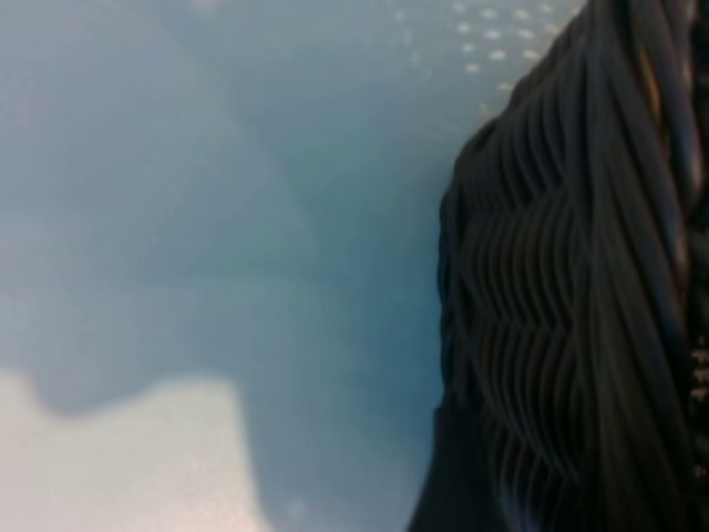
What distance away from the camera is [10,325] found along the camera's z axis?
0.313 feet
